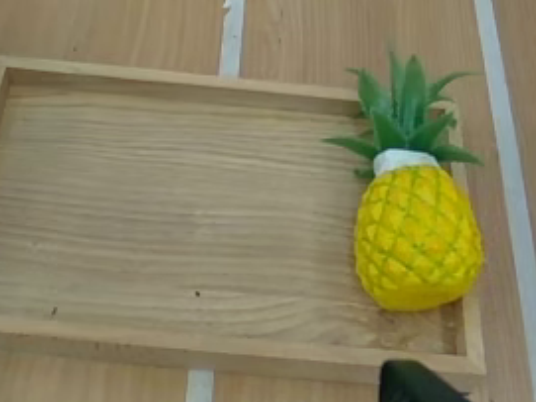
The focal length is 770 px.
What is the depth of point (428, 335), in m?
0.369
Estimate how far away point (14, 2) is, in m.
0.481
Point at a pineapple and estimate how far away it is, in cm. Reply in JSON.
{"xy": [420, 252], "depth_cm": 33.2}
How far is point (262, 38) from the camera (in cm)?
47.7
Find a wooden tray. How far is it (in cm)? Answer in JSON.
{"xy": [143, 216], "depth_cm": 39.5}
